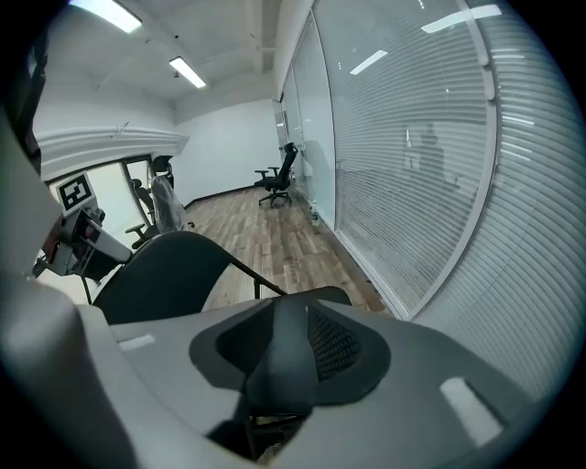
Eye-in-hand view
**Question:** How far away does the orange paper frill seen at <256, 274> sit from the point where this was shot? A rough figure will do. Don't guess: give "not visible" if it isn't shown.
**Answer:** not visible

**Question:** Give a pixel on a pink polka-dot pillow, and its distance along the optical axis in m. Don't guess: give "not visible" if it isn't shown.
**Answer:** not visible

